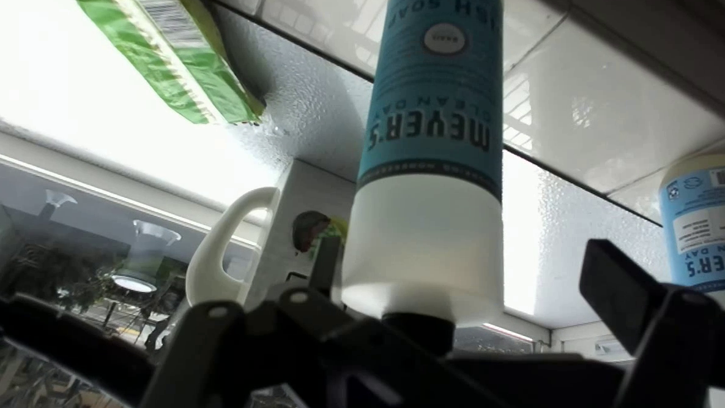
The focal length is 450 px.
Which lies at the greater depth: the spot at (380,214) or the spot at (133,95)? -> spot at (133,95)
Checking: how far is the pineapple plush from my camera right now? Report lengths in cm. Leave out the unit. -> not in this picture
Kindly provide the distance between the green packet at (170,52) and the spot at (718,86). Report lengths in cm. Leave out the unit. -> 36.0
